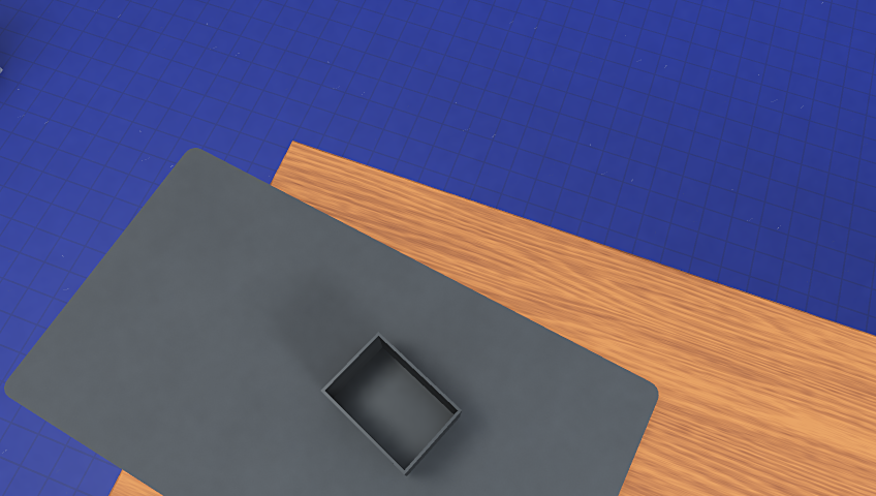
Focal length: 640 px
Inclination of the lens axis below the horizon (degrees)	69
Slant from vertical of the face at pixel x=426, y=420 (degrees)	90
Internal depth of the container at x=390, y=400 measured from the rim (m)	0.037
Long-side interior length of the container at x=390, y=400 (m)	0.073
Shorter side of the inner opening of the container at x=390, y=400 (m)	0.050
